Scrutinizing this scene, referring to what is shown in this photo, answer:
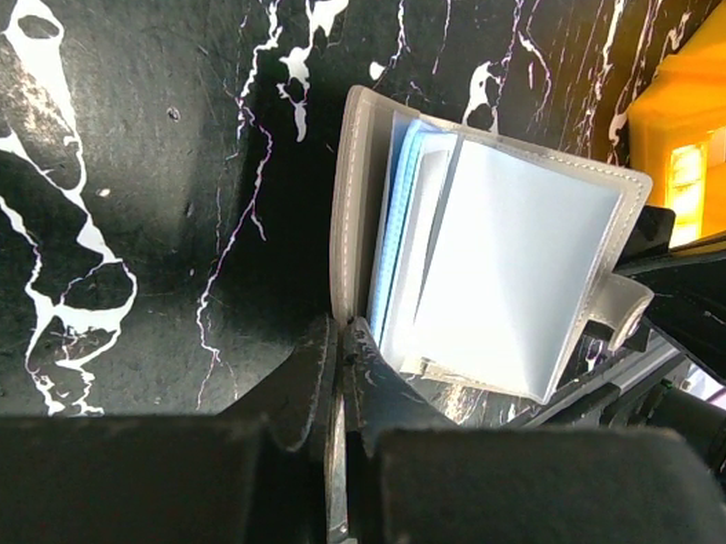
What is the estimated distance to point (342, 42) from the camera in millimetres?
158

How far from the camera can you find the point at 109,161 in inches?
4.93

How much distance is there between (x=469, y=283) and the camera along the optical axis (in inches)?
7.79

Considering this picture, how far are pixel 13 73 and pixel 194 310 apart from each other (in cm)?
7.6

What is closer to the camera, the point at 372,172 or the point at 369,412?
the point at 369,412

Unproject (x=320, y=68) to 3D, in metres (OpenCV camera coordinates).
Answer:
(-0.013, -0.060, 0.156)

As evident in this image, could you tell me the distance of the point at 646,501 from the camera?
0.102 ft

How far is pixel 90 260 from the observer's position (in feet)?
0.43

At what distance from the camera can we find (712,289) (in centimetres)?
23.3

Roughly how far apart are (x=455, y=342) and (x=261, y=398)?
0.13 metres

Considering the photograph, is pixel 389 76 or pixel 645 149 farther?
pixel 645 149

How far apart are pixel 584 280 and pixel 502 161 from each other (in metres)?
0.05

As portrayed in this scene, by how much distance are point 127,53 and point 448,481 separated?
0.12 m

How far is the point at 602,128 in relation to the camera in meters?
0.29

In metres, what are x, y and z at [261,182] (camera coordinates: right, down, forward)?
(-0.030, -0.026, 0.156)

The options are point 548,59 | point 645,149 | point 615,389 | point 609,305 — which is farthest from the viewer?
point 615,389

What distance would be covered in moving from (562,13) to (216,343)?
19.8 centimetres

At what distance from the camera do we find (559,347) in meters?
0.20

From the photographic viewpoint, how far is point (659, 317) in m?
0.26

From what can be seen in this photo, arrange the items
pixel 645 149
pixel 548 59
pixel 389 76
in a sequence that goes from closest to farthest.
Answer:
pixel 389 76
pixel 548 59
pixel 645 149

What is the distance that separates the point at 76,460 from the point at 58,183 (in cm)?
10.7

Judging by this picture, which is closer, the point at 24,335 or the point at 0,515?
the point at 0,515

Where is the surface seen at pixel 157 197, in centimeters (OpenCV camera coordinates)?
(-5.3, -1.9, 13.7)
